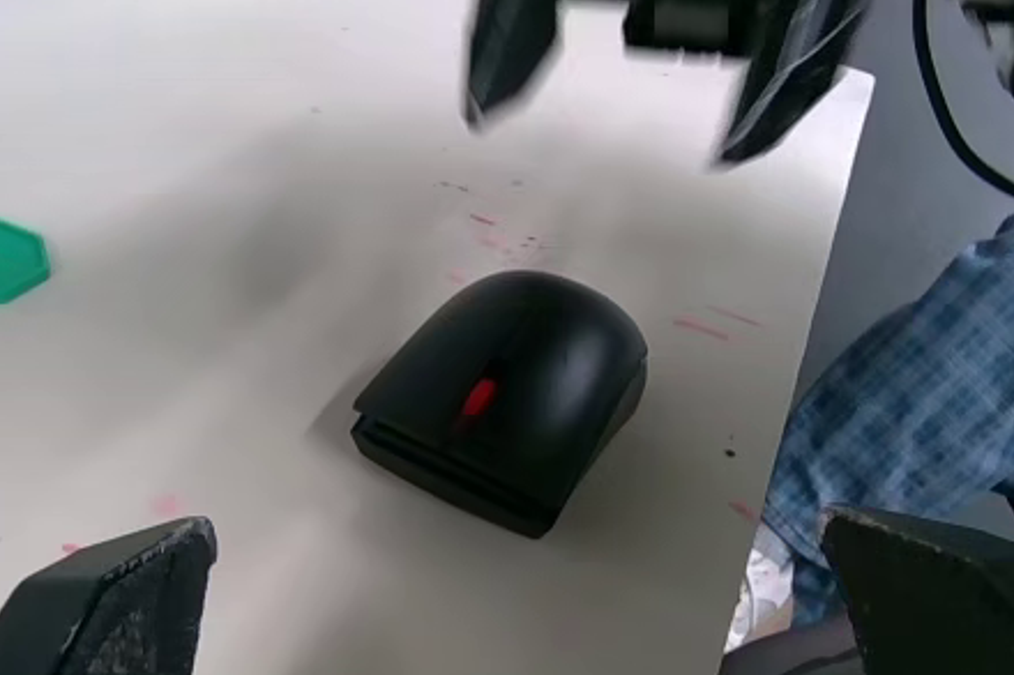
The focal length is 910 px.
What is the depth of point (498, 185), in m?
0.39
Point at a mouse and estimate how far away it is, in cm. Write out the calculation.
Pixel: (503, 399)
Edges: (420, 329), (596, 455)
Size in pixels = sqrt((596 - 420)**2 + (455 - 329)**2) = 216 px
True size ~ 5.8 cm
Distance = focal length * true size / size in pixels = 910 * 5.8 / 216 = 24.4 cm
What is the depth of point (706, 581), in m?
0.23
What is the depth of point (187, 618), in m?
0.10
